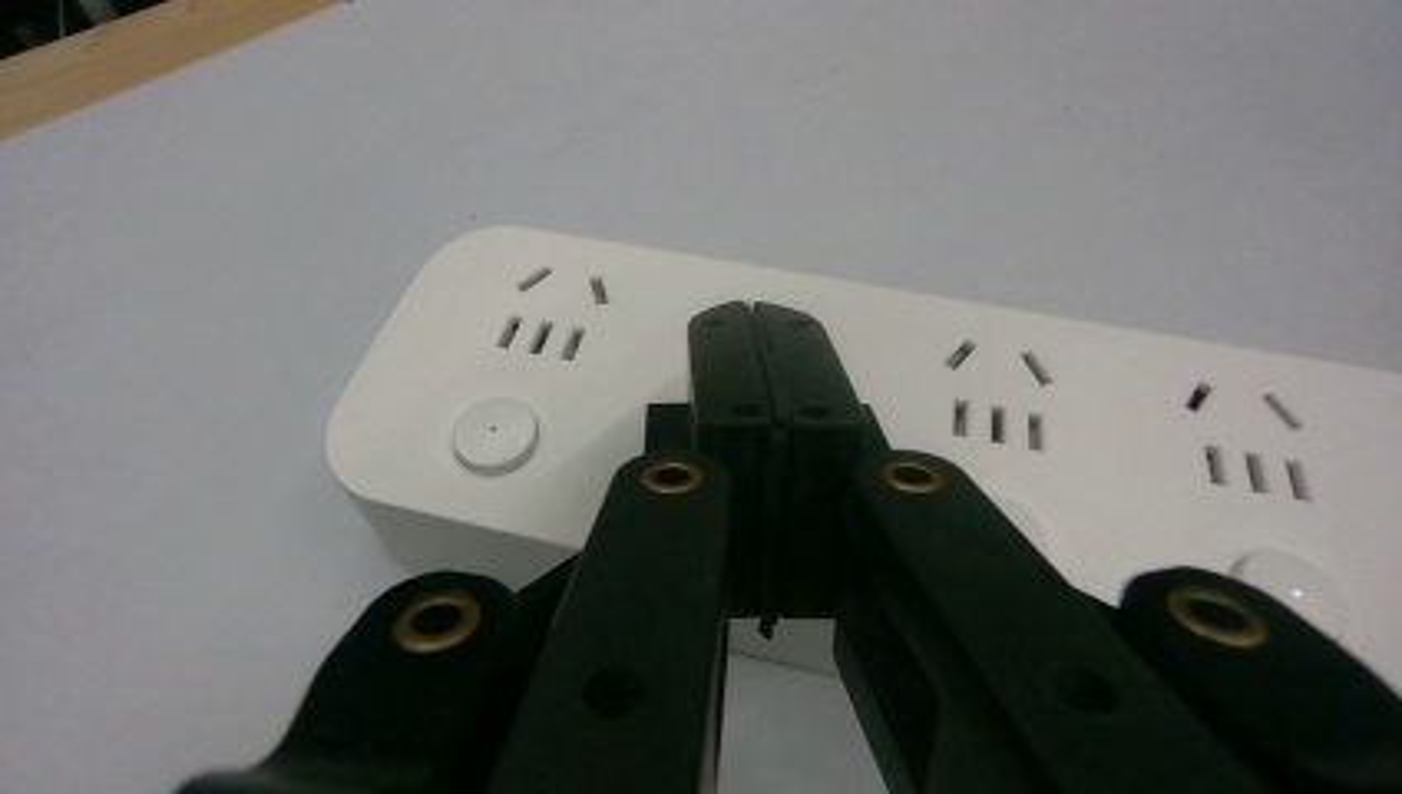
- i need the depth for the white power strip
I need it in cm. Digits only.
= 12.5
